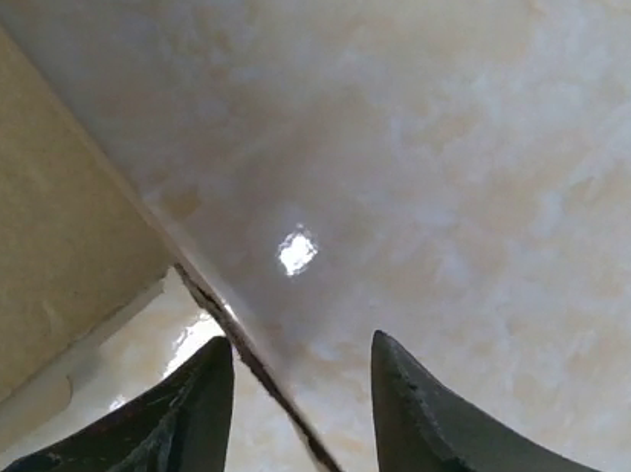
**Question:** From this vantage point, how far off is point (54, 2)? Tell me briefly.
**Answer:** The z-distance from the camera to point (54, 2) is 257 millimetres.

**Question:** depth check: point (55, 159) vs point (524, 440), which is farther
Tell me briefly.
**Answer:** Between point (524, 440) and point (55, 159), the one that lies farther from the camera is point (55, 159).

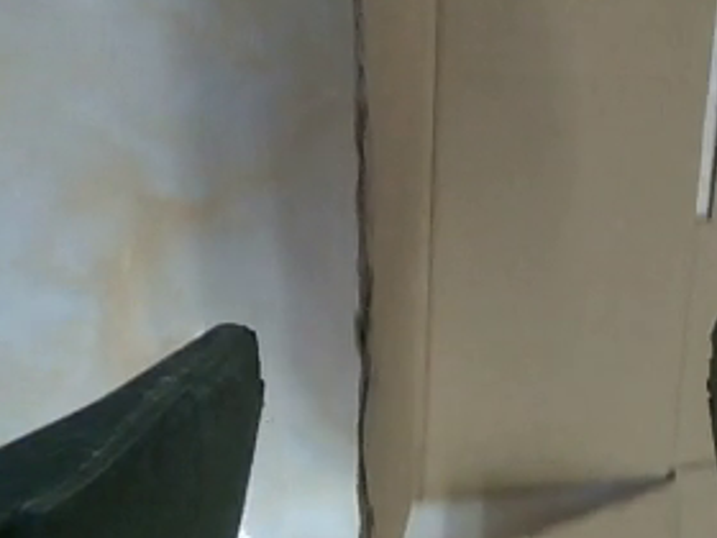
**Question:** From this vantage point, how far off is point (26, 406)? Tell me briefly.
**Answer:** The z-distance from the camera to point (26, 406) is 192 millimetres.

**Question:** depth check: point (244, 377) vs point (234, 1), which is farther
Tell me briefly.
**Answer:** Between point (234, 1) and point (244, 377), the one that lies farther from the camera is point (234, 1).

